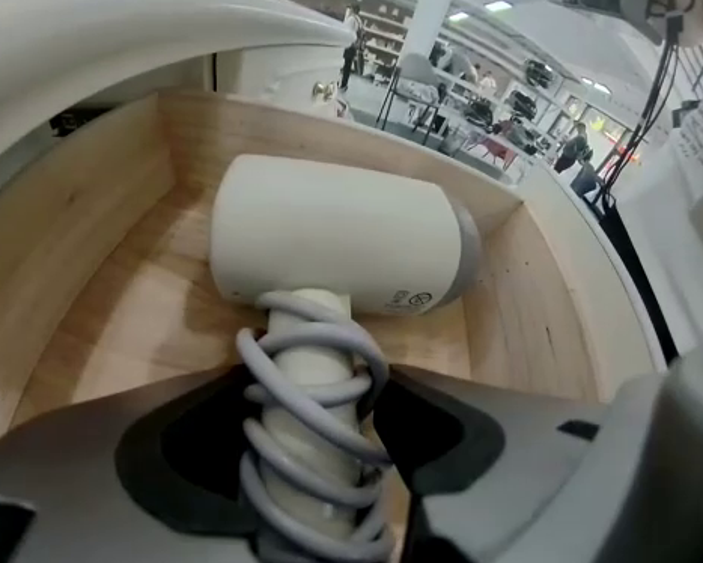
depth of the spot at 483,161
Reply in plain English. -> Maybe 2.43 metres.
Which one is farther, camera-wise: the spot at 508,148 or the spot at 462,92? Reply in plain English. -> That would be the spot at 508,148.
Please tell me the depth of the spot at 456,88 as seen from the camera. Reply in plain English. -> Close to 1.91 metres.
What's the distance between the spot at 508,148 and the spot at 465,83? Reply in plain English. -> Estimated: 0.93 metres.
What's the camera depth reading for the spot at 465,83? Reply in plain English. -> It's about 1.89 metres away.
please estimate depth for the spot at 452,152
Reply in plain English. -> Close to 2.29 metres.
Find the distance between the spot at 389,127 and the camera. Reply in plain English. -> The spot at 389,127 sits about 2.13 metres away.
